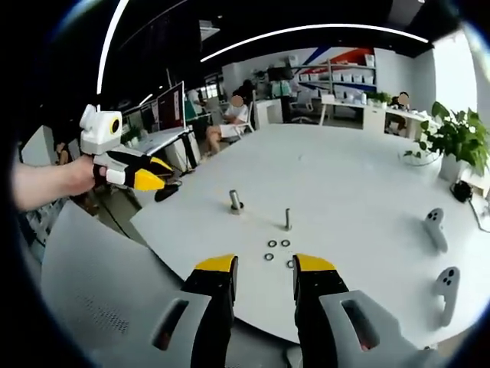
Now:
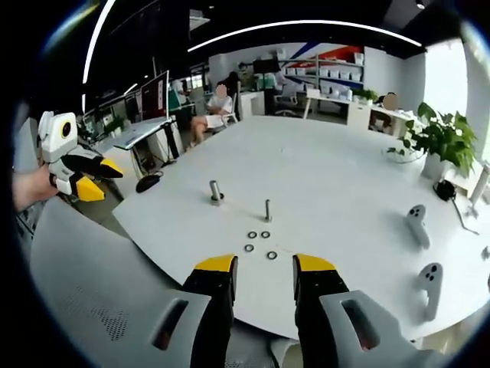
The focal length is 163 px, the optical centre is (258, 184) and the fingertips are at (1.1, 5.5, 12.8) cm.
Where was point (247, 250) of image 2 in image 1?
[267, 259]
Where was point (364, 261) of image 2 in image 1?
[380, 267]
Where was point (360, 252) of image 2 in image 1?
[376, 258]
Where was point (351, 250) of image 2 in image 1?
[367, 256]
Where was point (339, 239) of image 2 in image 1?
[357, 246]
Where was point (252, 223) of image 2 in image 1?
[272, 232]
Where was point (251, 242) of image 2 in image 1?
[271, 251]
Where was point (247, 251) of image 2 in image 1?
[267, 259]
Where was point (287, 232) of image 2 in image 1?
[306, 240]
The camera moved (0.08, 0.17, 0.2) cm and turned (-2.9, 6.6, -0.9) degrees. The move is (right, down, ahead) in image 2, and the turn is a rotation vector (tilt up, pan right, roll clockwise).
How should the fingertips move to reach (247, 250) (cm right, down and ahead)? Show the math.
Match in image 1: (267, 259)
Lens distortion: small
Corrected for the turn = (267, 259) rotated by (2.9, -6.6, 0.9) degrees = (247, 249)
Parallax in y = 249 - 250 = -1 px, too small to triangulate
Depth by eye: about 29.2 cm
Right of the camera: about -2.2 cm
Down from the camera: about 12.6 cm
From the fingertips = (right, down, depth) - fingertips = (-2.2, 12.6, 29.2) - (1.1, 5.5, 12.8) = (-3.3, 7.1, 16.4) cm
Would the fingertips close on that exact spot? no
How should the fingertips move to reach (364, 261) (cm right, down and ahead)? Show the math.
Match in image 1: (380, 267)
Lens distortion: too large to triangulate
Depth by eye: about 23.8 cm
Right of the camera: about 20.4 cm
Down from the camera: about 14.7 cm
From the fingertips = (right, down, depth) - fingertips = (20.4, 14.7, 23.8) - (1.1, 5.5, 12.8) = (19.3, 9.2, 11.0) cm
Would the fingertips close on that exact spot? no
